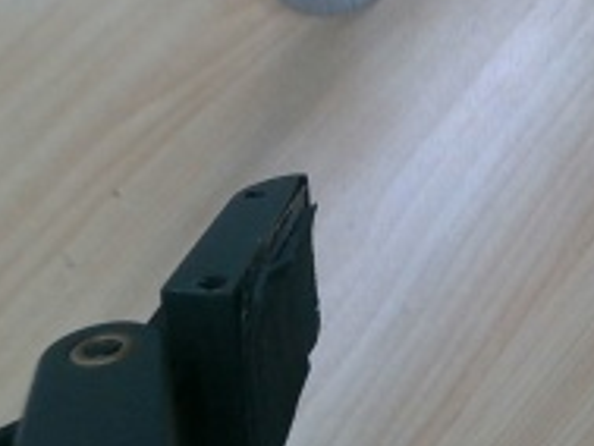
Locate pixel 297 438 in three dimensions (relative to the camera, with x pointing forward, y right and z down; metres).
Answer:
(0.249, 0.001, 0.078)

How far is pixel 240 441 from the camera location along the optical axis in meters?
0.084

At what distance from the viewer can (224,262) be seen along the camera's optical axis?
8.6 centimetres

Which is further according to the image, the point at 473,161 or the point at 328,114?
the point at 328,114

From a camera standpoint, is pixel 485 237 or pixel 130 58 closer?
pixel 485 237

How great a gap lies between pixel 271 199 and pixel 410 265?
16.0cm

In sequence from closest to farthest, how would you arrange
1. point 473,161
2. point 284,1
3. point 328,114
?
point 473,161 → point 328,114 → point 284,1

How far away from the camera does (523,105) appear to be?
0.261m

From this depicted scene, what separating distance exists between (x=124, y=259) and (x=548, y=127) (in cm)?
17.4

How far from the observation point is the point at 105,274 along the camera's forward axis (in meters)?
0.286

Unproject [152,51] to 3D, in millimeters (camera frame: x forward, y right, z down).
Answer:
(310, -59, -73)

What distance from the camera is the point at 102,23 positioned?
321mm

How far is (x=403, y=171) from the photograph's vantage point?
26.7cm

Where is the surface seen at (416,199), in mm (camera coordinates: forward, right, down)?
(262, 47, -9)

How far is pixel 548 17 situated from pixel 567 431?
0.543ft

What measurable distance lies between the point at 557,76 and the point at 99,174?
19.0cm

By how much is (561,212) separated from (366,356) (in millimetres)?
91

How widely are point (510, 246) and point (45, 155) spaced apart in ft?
0.637

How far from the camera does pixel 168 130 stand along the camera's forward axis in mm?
297

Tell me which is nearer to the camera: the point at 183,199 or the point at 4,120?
the point at 183,199

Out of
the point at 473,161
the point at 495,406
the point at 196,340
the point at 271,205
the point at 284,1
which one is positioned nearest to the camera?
the point at 196,340

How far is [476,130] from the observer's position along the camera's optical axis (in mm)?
263

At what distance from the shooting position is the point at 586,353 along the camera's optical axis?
0.753 ft
